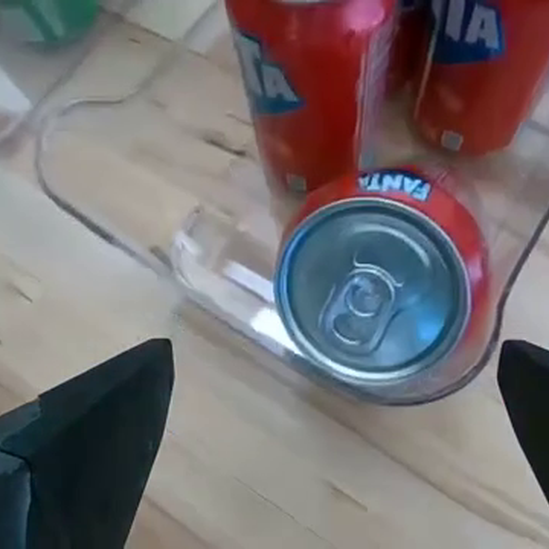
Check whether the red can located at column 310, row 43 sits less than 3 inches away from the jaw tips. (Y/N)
N
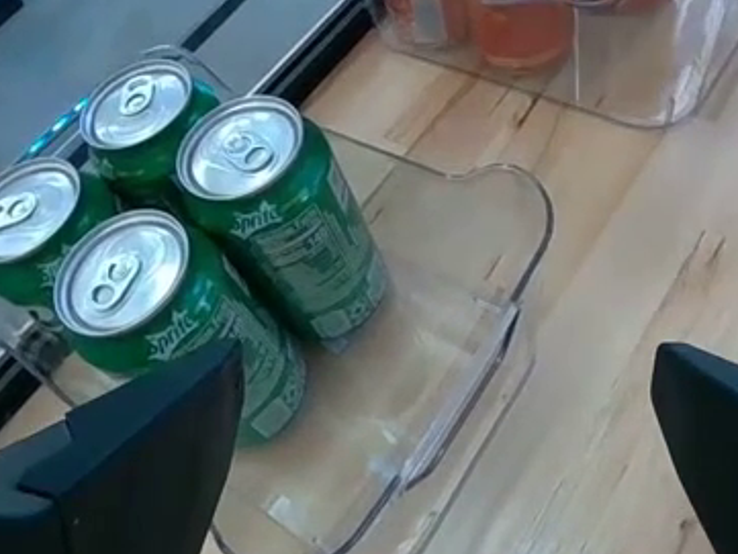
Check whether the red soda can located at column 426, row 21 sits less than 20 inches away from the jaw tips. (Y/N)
Y
